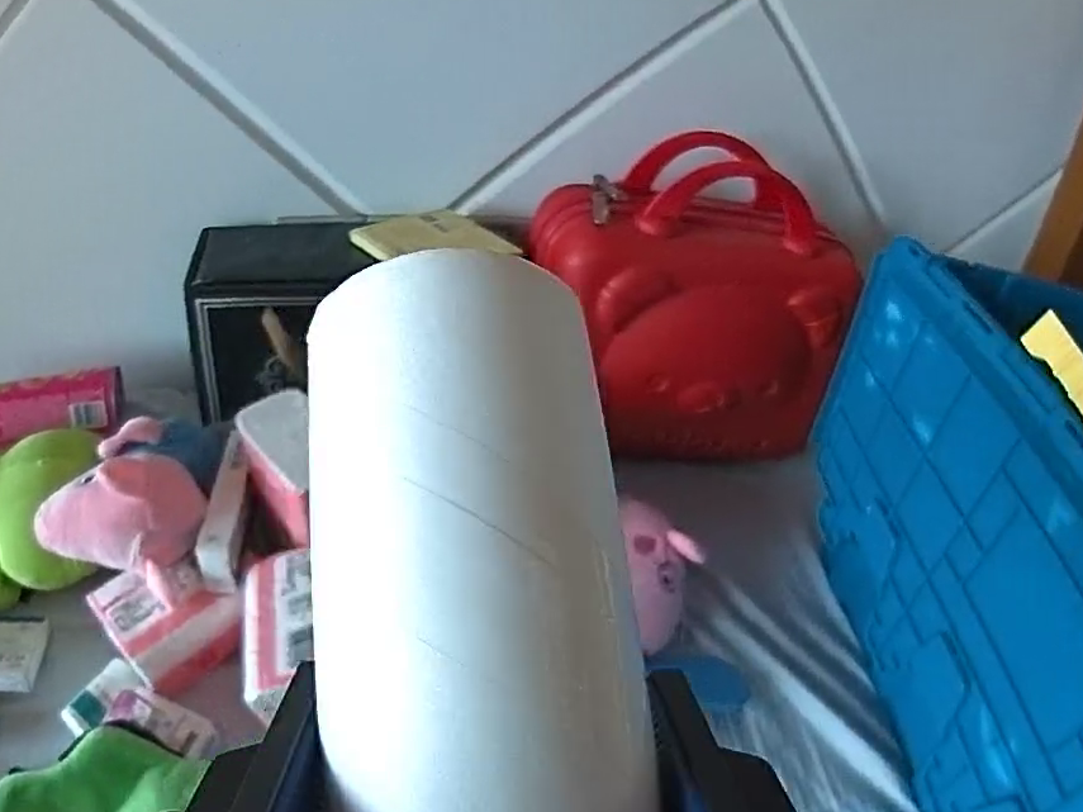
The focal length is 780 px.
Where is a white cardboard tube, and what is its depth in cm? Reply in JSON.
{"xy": [484, 716], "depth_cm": 8.4}
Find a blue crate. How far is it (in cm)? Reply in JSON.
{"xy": [1076, 693], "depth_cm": 30.8}
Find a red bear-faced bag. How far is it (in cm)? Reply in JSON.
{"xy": [716, 304], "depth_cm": 60.5}
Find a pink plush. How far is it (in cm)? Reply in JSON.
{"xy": [660, 551], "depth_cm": 57.6}
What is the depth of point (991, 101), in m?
0.674
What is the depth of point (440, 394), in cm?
9.9
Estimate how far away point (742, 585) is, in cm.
63.5
